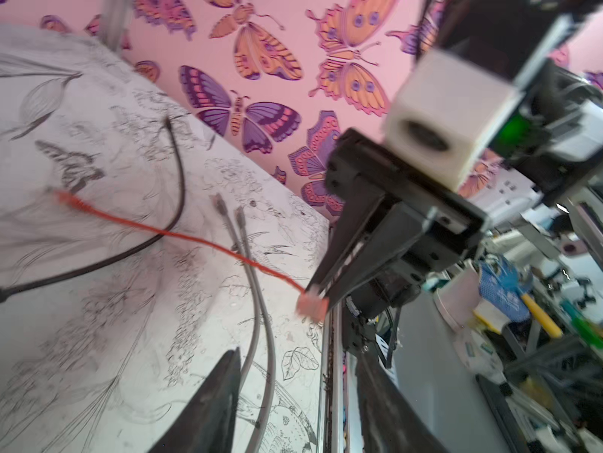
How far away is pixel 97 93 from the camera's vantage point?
1.480 feet

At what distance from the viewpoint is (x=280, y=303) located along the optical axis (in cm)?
39.1

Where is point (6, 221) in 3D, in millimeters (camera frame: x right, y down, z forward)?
(-282, -4, 238)

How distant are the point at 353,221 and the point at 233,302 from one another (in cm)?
24.4

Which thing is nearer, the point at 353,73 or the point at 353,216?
the point at 353,216

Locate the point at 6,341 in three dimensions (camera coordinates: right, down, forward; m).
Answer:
(-0.222, 0.081, 0.189)

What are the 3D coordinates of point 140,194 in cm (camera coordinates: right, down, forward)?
(-23.2, -4.3, 36.1)

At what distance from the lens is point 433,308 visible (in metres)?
0.732

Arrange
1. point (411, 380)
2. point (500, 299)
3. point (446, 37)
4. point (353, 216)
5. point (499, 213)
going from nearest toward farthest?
point (446, 37)
point (353, 216)
point (499, 213)
point (411, 380)
point (500, 299)

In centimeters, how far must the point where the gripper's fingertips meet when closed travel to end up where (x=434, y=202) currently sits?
11.4

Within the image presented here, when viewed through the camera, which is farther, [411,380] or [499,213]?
[411,380]

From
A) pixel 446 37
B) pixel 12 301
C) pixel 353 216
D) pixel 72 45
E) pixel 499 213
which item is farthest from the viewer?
pixel 72 45

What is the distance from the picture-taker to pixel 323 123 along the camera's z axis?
0.646 meters

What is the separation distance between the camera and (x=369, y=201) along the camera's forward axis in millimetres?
150

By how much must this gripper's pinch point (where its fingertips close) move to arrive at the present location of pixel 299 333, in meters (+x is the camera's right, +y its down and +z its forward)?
(-0.002, 0.097, 0.280)

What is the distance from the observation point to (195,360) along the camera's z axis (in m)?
0.264

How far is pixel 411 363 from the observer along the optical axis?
494 millimetres

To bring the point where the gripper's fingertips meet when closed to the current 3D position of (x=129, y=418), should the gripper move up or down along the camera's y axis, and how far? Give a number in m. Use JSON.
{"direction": "down", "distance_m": 0.095}

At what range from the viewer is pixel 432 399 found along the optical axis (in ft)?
1.521

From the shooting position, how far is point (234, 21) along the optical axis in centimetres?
57.4

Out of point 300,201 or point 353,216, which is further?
point 300,201

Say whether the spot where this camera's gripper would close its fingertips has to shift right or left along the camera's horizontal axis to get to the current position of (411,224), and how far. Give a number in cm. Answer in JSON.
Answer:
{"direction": "right", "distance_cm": 6.3}

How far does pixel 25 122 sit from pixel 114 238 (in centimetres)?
19.8

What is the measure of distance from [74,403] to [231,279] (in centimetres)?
19.3

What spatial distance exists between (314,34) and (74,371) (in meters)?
0.661

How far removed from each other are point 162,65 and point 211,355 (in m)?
0.681

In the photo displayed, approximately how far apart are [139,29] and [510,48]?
0.810m
